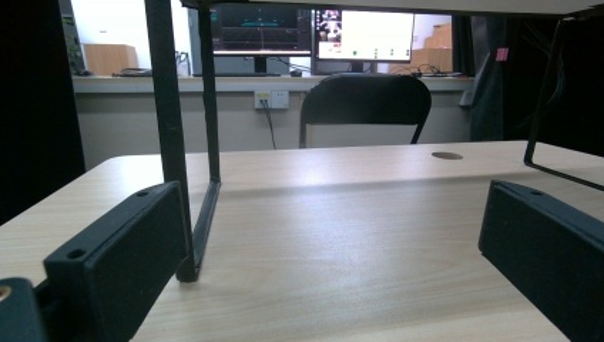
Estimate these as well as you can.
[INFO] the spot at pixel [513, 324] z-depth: 18.6 cm
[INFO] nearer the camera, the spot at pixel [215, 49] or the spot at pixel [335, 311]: the spot at pixel [335, 311]
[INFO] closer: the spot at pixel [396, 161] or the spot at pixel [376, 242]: the spot at pixel [376, 242]
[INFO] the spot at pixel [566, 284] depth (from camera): 7.5 cm
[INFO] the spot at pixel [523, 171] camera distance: 47.0 cm
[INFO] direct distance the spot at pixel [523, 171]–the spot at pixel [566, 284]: 48.1 cm
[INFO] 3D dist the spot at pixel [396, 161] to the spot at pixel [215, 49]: 155.0 cm
